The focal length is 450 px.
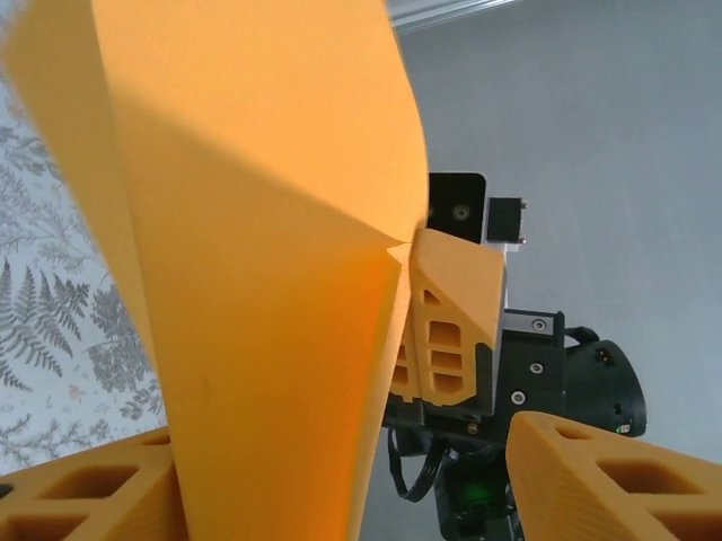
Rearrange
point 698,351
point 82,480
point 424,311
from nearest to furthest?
1. point 82,480
2. point 424,311
3. point 698,351

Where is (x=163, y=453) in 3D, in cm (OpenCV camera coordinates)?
(-3.2, 3.1, 7.4)

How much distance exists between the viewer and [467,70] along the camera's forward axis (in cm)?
78.6

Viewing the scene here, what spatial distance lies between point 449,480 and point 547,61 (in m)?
0.747

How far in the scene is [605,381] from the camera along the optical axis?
23.7cm

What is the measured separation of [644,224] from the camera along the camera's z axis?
723mm

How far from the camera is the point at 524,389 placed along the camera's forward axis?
177mm

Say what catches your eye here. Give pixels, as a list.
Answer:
- paper (261,283)

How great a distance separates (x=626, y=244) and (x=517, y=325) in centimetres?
65.4

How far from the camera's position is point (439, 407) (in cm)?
16.5

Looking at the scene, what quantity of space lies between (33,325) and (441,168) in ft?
2.112

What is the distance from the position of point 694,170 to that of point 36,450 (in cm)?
92.1

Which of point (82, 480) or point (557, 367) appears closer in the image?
point (82, 480)

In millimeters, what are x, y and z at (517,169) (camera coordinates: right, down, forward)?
(278, -175, 764)

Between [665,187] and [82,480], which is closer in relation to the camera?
[82,480]

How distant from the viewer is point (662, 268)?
0.716 metres

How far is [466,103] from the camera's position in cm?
78.5

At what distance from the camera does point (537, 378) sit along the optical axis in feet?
0.589
